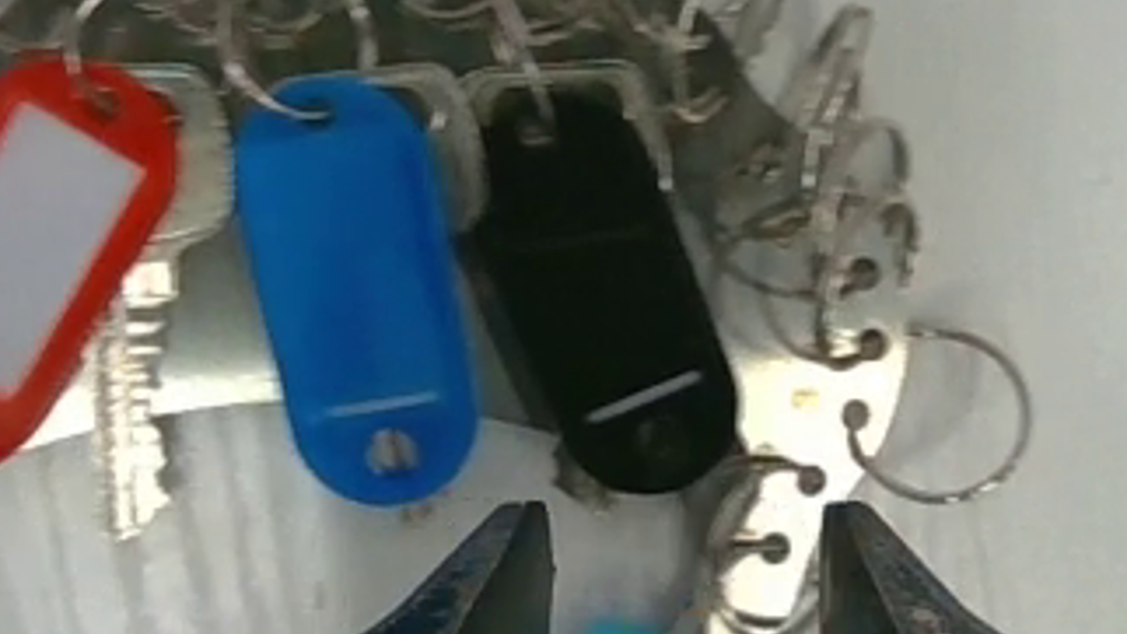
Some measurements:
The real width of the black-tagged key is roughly 2.5 cm.
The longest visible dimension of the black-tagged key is 5.0 cm.
